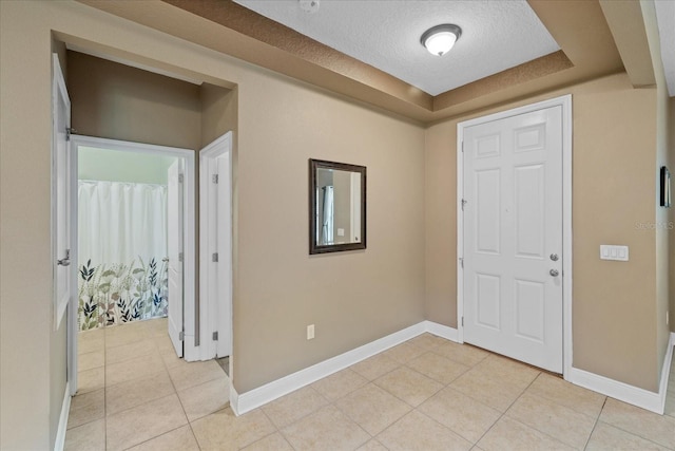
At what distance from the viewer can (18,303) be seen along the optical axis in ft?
4.70

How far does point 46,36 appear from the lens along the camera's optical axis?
4.93 ft

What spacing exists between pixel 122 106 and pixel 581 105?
12.1ft

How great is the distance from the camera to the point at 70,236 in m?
2.26

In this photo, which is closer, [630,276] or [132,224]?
[630,276]

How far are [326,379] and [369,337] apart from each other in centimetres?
64

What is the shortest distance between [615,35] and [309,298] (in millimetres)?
2510

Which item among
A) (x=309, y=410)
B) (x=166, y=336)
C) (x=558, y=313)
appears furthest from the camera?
(x=166, y=336)

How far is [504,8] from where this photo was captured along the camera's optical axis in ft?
6.07

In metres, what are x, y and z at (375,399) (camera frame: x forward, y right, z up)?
(2.30, 0.29, -1.30)

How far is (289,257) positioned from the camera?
2428 mm

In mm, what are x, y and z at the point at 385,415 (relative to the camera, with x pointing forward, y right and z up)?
(2117, 330, -1306)

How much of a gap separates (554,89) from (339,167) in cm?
191

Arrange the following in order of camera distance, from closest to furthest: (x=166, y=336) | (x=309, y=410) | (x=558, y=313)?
(x=309, y=410) < (x=558, y=313) < (x=166, y=336)

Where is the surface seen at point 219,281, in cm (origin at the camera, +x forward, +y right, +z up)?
(299, -114, -54)

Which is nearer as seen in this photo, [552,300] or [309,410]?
[309,410]

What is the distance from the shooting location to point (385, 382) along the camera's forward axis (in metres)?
2.54

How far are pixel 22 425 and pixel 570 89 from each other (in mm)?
4039

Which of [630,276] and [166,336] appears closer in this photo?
[630,276]

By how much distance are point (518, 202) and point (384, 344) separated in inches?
74.3

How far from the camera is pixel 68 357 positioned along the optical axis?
2293 mm

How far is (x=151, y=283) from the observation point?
425 cm

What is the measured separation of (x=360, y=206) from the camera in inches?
115
